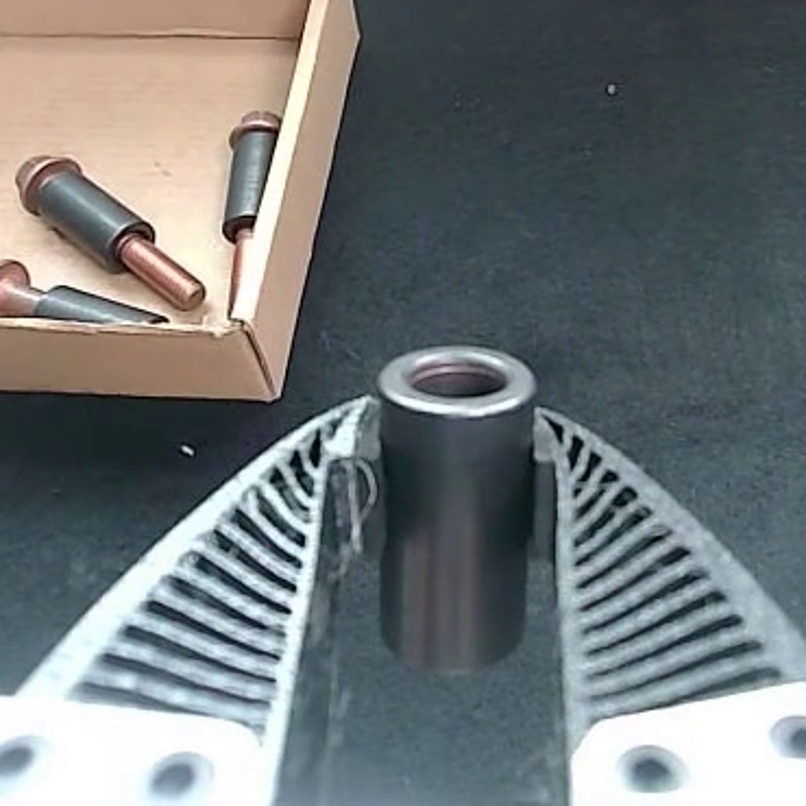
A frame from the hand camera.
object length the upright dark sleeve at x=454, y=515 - 1.6 inches
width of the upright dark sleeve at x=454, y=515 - 0.7 inches
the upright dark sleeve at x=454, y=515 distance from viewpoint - 4.7 inches
